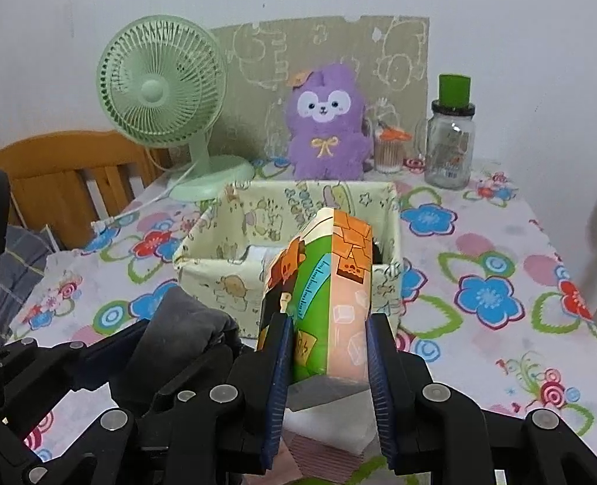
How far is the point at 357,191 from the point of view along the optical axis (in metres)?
0.395

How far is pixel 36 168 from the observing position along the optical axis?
0.841 meters

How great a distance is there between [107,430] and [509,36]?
2.451ft

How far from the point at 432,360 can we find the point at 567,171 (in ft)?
2.029

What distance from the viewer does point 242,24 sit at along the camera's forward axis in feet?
1.965

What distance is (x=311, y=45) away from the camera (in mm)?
602

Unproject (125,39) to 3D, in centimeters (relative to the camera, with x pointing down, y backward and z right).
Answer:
(-29.5, -42.8, -26.3)

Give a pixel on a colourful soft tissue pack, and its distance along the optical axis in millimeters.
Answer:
[326,289], 123 millimeters

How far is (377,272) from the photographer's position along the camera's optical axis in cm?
26.9

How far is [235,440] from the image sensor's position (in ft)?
0.232

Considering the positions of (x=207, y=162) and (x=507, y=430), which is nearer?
(x=507, y=430)

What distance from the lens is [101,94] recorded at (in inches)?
19.15

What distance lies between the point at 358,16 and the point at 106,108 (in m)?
0.466

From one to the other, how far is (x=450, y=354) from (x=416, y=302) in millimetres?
76

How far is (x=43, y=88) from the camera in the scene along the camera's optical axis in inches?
28.87

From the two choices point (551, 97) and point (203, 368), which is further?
point (551, 97)

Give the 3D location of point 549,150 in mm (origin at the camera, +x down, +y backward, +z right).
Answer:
(-191, -605, 523)
